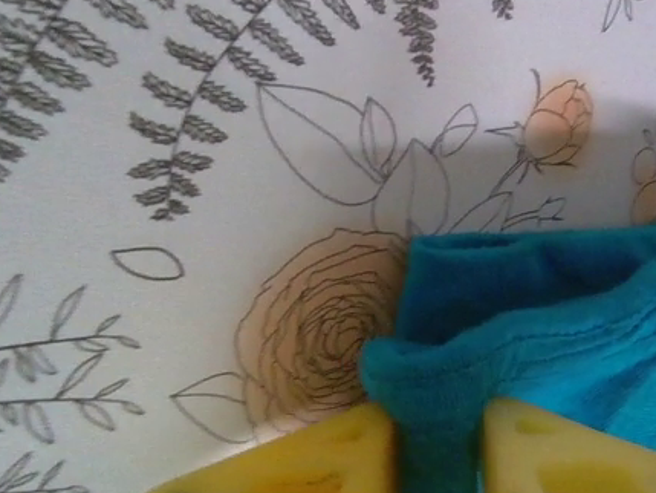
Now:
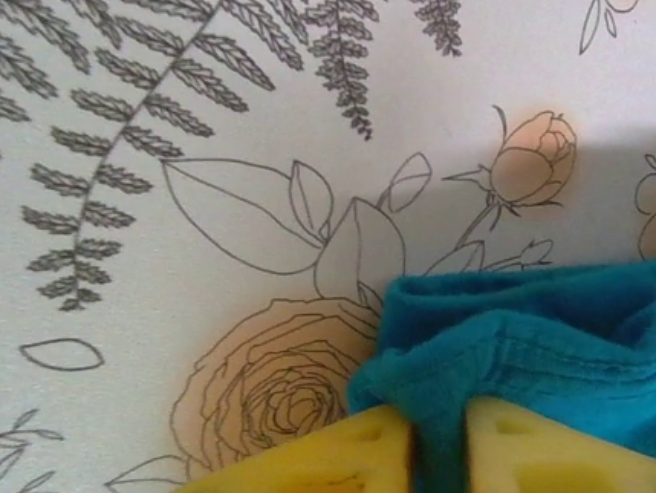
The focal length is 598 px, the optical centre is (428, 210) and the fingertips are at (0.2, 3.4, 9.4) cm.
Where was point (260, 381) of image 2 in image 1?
[316, 307]
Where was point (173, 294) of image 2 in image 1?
[252, 214]
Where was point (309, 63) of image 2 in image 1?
[390, 8]
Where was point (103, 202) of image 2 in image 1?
[201, 117]
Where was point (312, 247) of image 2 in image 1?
[374, 182]
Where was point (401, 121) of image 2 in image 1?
[458, 73]
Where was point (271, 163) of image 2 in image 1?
[348, 97]
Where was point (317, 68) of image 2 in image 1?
[396, 13]
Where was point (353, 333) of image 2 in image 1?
[398, 267]
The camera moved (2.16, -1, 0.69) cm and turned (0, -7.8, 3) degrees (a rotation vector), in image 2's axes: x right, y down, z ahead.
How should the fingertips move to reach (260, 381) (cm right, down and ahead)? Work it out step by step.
Same point in image 1: (316, 307)
Lens distortion: small
Without the rotation = (316, 307) rotated by (0, 7.8, -3) degrees = (404, 309)
Disparity in x = 404 − 260 = 144 px
Pixels from centre = 404 − 428 = -24 px
Depth = (focal length × move right − pixels from centre × move ahead) / disparity = (598 × 2.16 − (-24) × 0.69) / 144 = (1291.68 − (-16.56)) / 144 = 1308.24 / 144 = 9.1 cm
Right of the camera = (x − centre x) × depth / focal length = (260 − 428) × 9.1 / 598 = -2.6 cm
Down from the camera = (y − centre y) × depth / focal length = (381 − 210) × 9.1 / 598 = 2.6 cm
Offset = (right, down, depth) − fingertips = (-2.6, 2.6, 9.1) − (0.2, 3.4, 9.4) = (-2.8, -0.8, -0.3) cm
Between the fingers? maybe
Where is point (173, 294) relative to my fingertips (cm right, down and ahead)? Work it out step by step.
Same point in image 1: (252, 214)
Lens distortion: small
Without the rotation = (252, 214) rotated by (0, 7.8, -3) degrees = (338, 221)
Disparity in x = 338 − 173 = 165 px
Pixels from centre = 338 − 428 = -90 px
Depth = (focal length × move right − pixels from centre × move ahead) / disparity = (598 × 2.16 − (-90) × 0.69) / 165 = (1291.68 − (-62.1)) / 165 = 1353.78 / 165 = 8.2 cm
Right of the camera = (x − centre x) × depth / focal length = (173 − 428) × 8.2 / 598 = -3.5 cm
Down from the camera = (y − centre y) × depth / focal length = (294 − 210) × 8.2 / 598 = 1.2 cm
Offset = (right, down, depth) − fingertips = (-3.5, 1.2, 8.2) − (0.2, 3.4, 9.4) = (-3.7, -2.2, -1.2) cm
Between the fingers? no
